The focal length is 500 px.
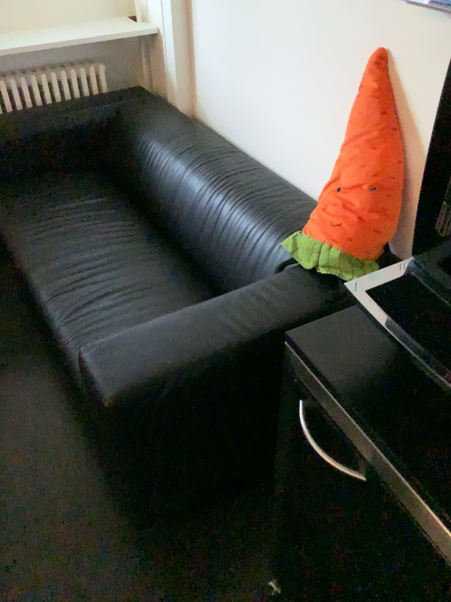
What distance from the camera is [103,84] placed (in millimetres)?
2566

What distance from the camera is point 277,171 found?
1.75 meters

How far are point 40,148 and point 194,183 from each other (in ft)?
2.85

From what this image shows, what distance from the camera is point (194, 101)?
223cm

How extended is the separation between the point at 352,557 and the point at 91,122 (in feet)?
6.74

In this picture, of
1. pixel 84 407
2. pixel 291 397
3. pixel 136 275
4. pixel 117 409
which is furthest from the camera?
pixel 136 275

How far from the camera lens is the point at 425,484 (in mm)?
564

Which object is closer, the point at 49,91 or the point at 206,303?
the point at 206,303

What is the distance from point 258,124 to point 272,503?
1.26 meters

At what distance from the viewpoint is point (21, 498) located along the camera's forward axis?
1514 mm

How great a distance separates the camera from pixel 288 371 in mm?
915

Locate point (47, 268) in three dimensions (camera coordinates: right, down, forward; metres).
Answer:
(-0.61, -0.09, 1.72)

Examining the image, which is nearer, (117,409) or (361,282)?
(361,282)

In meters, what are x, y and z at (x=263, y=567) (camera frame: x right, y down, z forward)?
(0.10, 0.74, 1.35)

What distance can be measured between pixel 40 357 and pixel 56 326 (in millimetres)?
507

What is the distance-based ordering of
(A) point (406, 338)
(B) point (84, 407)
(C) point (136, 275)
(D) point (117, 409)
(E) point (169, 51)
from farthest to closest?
(E) point (169, 51) → (C) point (136, 275) → (B) point (84, 407) → (D) point (117, 409) → (A) point (406, 338)

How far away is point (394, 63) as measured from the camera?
115cm

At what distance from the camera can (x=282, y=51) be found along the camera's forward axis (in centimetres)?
152

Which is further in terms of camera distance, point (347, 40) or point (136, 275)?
point (136, 275)

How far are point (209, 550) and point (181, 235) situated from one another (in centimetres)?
103

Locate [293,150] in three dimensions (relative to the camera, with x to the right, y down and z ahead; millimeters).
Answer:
(225, -469, 1625)

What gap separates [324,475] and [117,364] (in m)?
0.49

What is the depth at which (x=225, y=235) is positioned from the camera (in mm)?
1608
